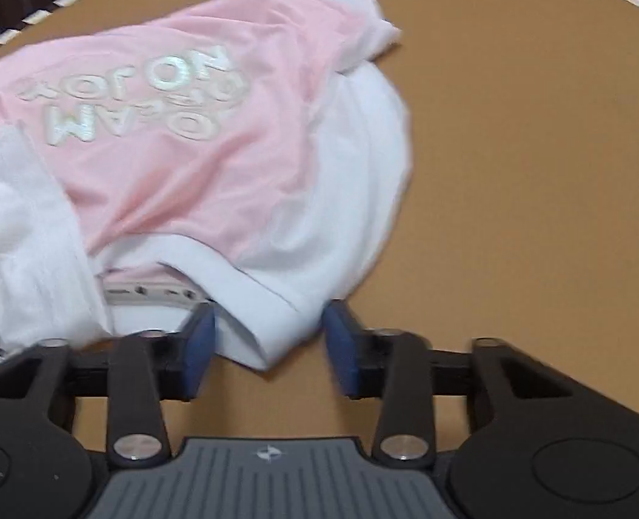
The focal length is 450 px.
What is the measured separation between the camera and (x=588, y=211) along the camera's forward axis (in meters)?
0.20

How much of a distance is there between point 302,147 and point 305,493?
0.18 m

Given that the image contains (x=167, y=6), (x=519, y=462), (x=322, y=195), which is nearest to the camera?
(x=519, y=462)

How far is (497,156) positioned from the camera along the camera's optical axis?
227 millimetres

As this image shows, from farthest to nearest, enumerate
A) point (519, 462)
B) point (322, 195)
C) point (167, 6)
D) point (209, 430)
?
1. point (167, 6)
2. point (322, 195)
3. point (209, 430)
4. point (519, 462)

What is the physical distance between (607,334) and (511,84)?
0.586 feet

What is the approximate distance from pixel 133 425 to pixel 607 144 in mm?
281

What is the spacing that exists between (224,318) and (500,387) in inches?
4.46

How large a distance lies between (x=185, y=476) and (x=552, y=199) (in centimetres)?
21.4

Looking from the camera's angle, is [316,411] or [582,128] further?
[582,128]

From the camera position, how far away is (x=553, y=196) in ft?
0.69

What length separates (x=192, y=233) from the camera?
0.19 meters

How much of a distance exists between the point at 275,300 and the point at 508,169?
0.467 ft

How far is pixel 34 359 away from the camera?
78mm

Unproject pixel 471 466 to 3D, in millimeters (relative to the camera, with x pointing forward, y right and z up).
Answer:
(56, 22, -29)

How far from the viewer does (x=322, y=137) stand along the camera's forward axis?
8.78 inches

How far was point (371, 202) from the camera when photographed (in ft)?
0.65

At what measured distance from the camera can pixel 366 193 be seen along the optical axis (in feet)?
0.66

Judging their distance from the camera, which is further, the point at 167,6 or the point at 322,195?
the point at 167,6

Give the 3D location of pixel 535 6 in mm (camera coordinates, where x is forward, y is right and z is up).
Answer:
(335, 204, 223)

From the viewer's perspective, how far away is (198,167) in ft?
0.65

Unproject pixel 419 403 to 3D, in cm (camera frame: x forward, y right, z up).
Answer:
(7.4, 1.7, -2.5)
